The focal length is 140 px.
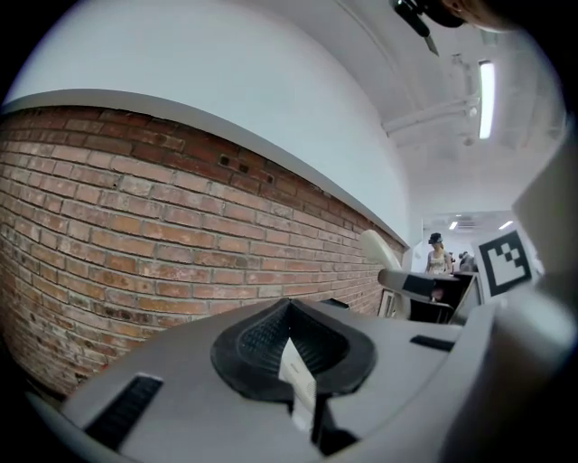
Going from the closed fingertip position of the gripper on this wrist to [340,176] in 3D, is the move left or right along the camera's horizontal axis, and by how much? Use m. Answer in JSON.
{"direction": "right", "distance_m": 0.243}

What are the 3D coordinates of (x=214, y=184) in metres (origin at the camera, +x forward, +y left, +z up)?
(0.428, 0.261, 0.168)

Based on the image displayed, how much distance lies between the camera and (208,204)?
41.8 cm

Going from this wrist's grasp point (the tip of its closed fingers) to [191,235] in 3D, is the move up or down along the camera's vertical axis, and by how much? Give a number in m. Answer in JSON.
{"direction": "up", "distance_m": 0.042}

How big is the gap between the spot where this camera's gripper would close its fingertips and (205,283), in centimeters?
43.5

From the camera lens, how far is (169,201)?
344 millimetres

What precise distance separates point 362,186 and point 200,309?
1.031 metres

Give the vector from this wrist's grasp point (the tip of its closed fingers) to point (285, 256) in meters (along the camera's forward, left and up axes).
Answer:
(0.495, 0.023, -0.057)

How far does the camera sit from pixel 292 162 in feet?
1.631

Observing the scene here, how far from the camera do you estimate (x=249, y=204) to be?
507 millimetres

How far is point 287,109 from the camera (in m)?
0.437

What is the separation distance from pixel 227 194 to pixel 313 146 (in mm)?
403

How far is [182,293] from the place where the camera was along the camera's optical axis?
36.0 cm

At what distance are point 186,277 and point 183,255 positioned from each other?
7.3 centimetres

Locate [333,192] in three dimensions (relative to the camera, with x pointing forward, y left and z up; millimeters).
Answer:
(690, -237, 212)

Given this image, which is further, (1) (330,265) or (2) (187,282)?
(1) (330,265)

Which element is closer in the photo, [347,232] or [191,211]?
[191,211]

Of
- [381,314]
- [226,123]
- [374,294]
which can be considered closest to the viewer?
[226,123]

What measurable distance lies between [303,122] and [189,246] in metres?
0.652

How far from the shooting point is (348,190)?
666mm

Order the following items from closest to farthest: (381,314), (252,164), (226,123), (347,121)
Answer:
(226,123)
(252,164)
(347,121)
(381,314)

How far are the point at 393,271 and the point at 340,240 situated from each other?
2.366 ft

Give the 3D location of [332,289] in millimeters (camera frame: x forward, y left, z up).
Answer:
(819, -281, -374)

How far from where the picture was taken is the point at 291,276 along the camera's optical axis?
0.622m

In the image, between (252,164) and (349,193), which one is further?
(349,193)

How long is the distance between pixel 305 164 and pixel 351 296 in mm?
1017

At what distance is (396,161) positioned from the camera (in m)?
1.629
